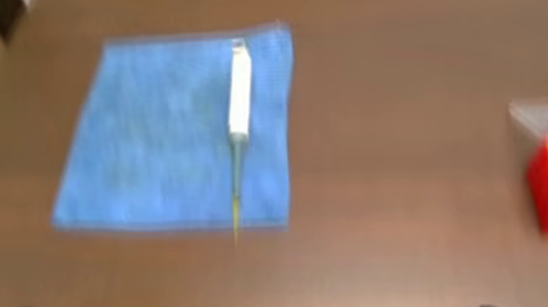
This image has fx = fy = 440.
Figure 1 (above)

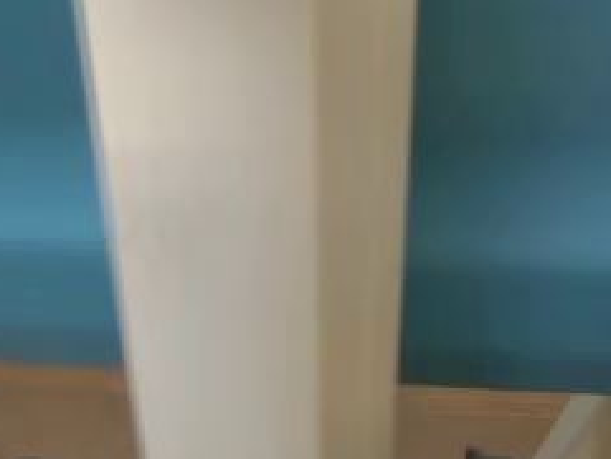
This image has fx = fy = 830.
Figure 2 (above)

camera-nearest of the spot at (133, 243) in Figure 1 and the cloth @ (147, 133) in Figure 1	the spot at (133, 243) in Figure 1
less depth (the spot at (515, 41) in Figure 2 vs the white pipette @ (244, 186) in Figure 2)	the white pipette @ (244, 186) in Figure 2
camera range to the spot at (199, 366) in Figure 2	6.9cm
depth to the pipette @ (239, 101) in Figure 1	53.6cm
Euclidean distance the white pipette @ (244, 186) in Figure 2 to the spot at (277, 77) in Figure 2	0.9cm
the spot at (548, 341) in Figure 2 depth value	9.7cm
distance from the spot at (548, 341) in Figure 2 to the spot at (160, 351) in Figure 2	4.9cm
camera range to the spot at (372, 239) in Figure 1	46.5cm
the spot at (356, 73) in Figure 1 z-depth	59.2cm
